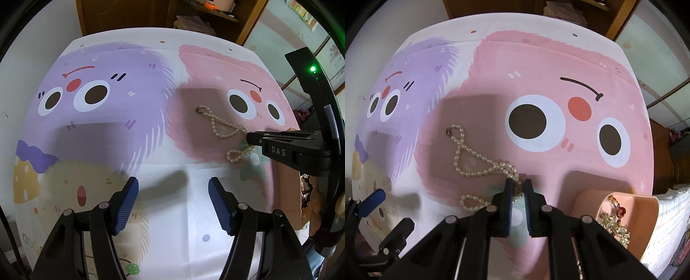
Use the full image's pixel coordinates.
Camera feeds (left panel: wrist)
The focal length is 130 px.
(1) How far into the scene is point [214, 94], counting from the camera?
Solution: Point [214, 94] has a depth from the camera of 0.206 meters.
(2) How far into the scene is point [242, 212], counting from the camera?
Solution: Point [242, 212] has a depth from the camera of 0.068 meters.
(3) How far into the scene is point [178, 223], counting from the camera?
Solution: Point [178, 223] has a depth from the camera of 0.133 meters.
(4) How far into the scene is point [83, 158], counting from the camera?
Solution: Point [83, 158] has a depth from the camera of 0.140 meters.
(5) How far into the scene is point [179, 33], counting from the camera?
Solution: Point [179, 33] has a depth from the camera of 0.280 meters.
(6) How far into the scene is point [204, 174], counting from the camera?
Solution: Point [204, 174] has a depth from the camera of 0.157 meters.
